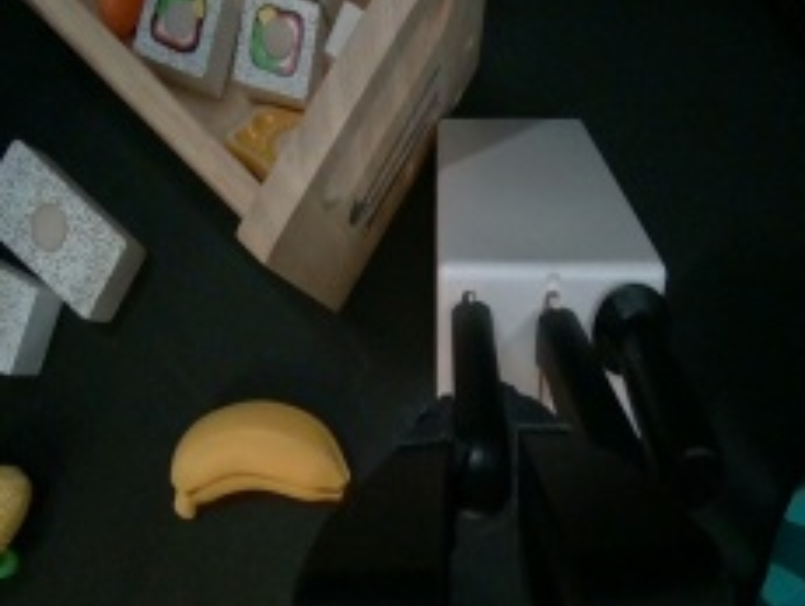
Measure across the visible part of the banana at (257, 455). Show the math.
Actual size ~ 7.8 cm
Edge pixels: (174, 465), (338, 446)
Size in pixels = sqrt((338 - 174)**2 + (465 - 446)**2) = 165 px
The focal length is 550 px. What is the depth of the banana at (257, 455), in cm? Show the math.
Distance from the camera = focal length * actual size / size in pixels = 550 * 7.8 / 165 = 26.0 cm
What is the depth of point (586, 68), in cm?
29.3
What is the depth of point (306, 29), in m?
0.268
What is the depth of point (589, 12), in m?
0.295
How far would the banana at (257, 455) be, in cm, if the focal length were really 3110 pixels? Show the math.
Distance from the camera = focal length * actual size / size in pixels = 3110 * 7.8 / 165 = 147.0 cm
